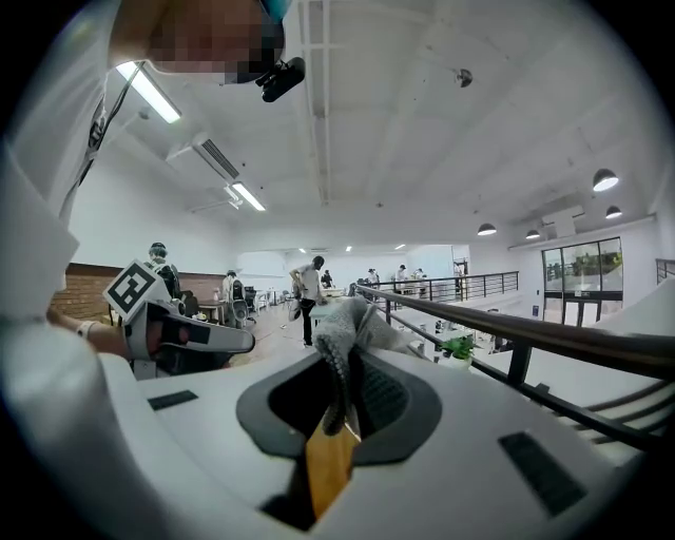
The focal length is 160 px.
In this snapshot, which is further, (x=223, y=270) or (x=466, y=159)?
(x=223, y=270)

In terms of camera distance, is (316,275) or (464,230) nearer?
(316,275)

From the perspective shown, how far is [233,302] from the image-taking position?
319.8 cm

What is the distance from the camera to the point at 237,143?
200.1 cm

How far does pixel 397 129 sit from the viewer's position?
2.055 metres

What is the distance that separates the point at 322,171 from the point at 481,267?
5666 millimetres

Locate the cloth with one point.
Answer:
(353, 322)

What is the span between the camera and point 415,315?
4.495 m

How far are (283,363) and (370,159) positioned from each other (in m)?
3.595

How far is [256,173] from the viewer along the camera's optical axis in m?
2.833

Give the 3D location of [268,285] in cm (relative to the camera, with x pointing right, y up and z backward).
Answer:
(-243.4, -53.9, -512.2)

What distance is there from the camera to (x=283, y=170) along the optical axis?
113.07 inches

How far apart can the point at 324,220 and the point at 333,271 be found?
5.762 ft

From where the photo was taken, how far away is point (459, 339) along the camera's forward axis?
1.224 feet

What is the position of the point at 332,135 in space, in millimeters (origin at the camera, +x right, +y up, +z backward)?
(-131, 2205, -2192)

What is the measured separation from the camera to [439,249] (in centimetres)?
498.1

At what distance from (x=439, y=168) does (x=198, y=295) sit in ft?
19.931

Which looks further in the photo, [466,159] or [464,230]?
[464,230]
